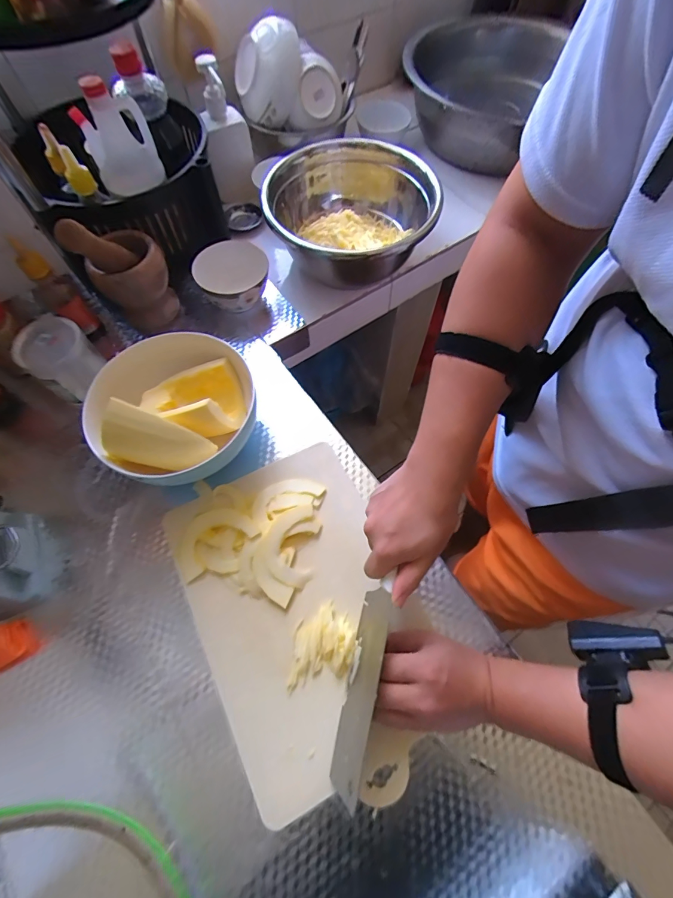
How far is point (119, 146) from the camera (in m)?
0.485
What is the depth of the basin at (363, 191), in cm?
61.6
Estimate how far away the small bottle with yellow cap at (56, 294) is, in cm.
55.5
